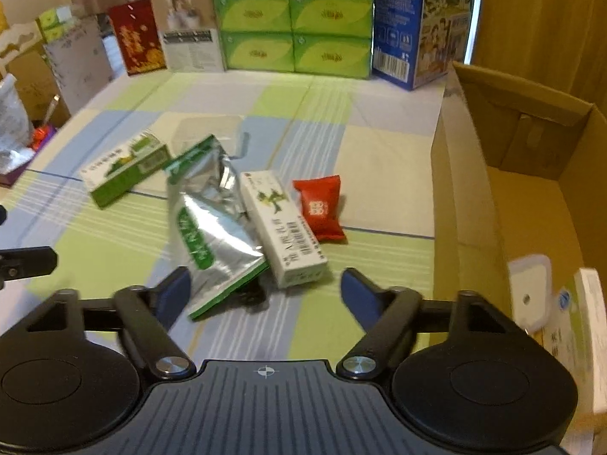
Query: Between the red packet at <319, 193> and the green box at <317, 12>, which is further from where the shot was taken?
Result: the green box
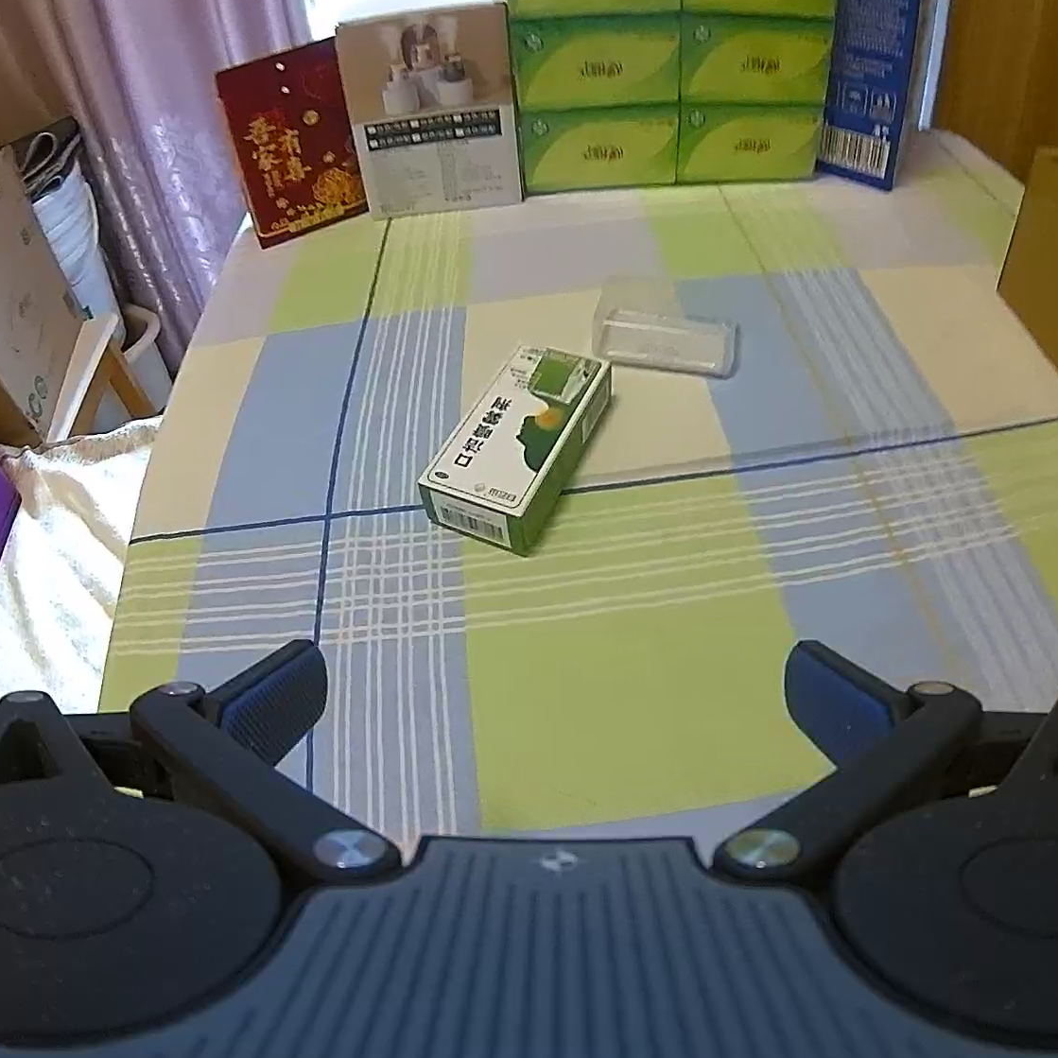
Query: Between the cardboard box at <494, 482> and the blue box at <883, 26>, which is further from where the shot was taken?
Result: the blue box
